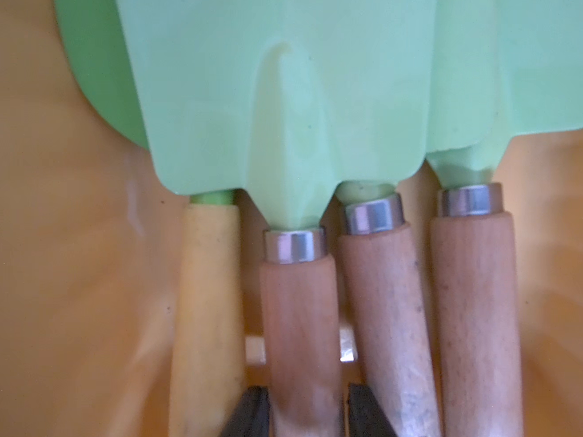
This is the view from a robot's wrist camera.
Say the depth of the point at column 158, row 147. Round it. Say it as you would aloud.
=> Eight centimetres.
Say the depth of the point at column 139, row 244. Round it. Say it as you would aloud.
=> Ten centimetres.
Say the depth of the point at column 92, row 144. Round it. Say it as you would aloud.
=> Nine centimetres.
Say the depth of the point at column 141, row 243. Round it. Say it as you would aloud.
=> Ten centimetres.
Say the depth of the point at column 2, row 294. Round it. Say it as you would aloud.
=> Six centimetres.
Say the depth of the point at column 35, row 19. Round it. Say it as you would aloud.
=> Seven centimetres.
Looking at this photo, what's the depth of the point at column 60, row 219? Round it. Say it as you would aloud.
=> Eight centimetres.
